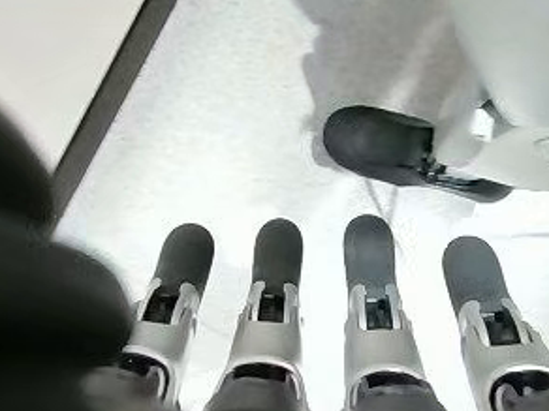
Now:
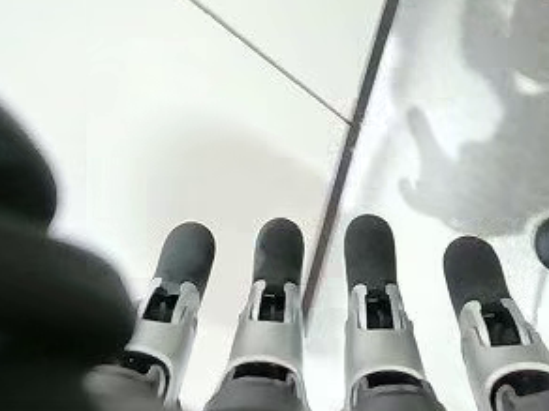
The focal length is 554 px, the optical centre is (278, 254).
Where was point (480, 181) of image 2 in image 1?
[295, 60]
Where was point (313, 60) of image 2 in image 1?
out of view
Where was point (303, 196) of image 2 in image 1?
[104, 17]
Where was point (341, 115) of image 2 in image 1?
out of view
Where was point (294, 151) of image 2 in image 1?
out of view
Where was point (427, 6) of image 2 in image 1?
out of view
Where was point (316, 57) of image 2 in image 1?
out of view
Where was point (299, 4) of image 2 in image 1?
out of view
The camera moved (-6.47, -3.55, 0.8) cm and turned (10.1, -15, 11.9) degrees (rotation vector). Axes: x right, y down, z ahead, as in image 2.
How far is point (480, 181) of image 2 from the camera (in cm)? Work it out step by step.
Same point in image 1: (295, 60)
Lens distortion: small
Corrected for the turn = (295, 60) rotated by (-10.1, 15, -11.9) degrees = (409, 145)
Shift in x = 409 - 480 = -71 px
Pixels from centre = 409 - 278 = 131 px
Depth = (focal length * move right - pixels from centre * move ahead) / shift = (554 * (-6.47) - 131 * 0.8) / (-71) = (-3584.38 - 104.8) / (-71) = -3689.18 / (-71) = 52.0 cm
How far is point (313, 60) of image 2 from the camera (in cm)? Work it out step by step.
Same point in image 1: out of view, so can't triangulate
Estimated depth ~ 42.4 cm
